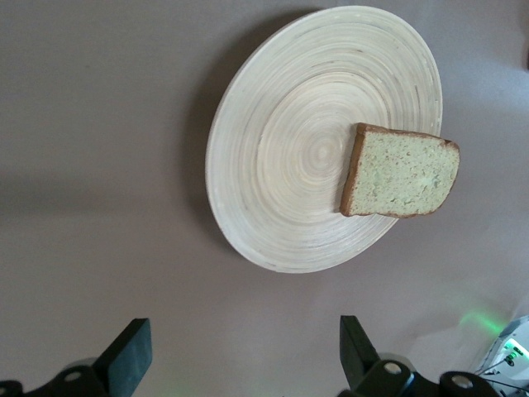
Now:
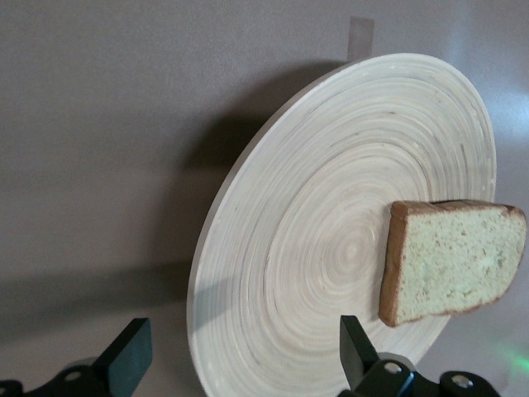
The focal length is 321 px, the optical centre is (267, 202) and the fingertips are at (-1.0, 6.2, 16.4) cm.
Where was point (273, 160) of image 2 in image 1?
[269, 65]
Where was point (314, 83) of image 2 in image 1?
[298, 18]
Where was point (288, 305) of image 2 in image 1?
[272, 177]
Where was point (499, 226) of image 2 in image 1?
[437, 153]
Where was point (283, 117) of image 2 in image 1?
[277, 36]
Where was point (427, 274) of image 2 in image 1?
[377, 180]
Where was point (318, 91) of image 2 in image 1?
[302, 23]
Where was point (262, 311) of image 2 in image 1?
[253, 173]
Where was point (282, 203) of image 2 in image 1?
[274, 99]
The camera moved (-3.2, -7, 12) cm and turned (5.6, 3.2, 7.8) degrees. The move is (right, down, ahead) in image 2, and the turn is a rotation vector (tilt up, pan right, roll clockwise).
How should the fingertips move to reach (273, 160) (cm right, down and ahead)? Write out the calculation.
In image 1: (269, 65)
Lens distortion: small
Without the rotation = (269, 65) rotated by (-5.6, -3.2, -7.8) degrees = (235, 102)
Parallax in y = 102 - 160 = -58 px
Pixels from centre = 102 - 202 = -100 px
Depth = (focal length × move down - pixels from centre × move ahead) / parallax = (321 × (-7) - (-100) × 12) / (-58) = (-2247 - (-1200)) / (-58) = -1047 / (-58) = 18.1 cm
Right of the camera = (x - centre x) × depth / focal length = (273 - 267) × 18.1 / 321 = 0.3 cm
Down from the camera = (y - centre y) × depth / focal length = (160 - 202) × 18.1 / 321 = -2.4 cm
Offset = (right, down, depth) - fingertips = (0.3, -2.4, 18.1) - (-1.0, 6.2, 16.4) = (1.3, -8.6, 1.7) cm
Between the fingers? no
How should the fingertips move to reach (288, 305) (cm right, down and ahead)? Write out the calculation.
In image 1: (272, 177)
Lens distortion: small
Without the rotation = (272, 177) rotated by (-5.6, -3.2, -7.8) degrees = (253, 209)
Parallax in y = 209 - 305 = -96 px
Pixels from centre = 209 - 202 = 7 px
Depth = (focal length × move down - pixels from centre × move ahead) / parallax = (321 × (-7) - 7 × 12) / (-96) = (-2247 - 84) / (-96) = -2331 / (-96) = 24.3 cm
Right of the camera = (x - centre x) × depth / focal length = (288 - 267) × 24.3 / 321 = 1.6 cm
Down from the camera = (y - centre y) × depth / focal length = (305 - 202) × 24.3 / 321 = 7.8 cm
Offset = (right, down, depth) - fingertips = (1.6, 7.8, 24.3) - (-1.0, 6.2, 16.4) = (2.6, 1.6, 7.9) cm
Between the fingers? no
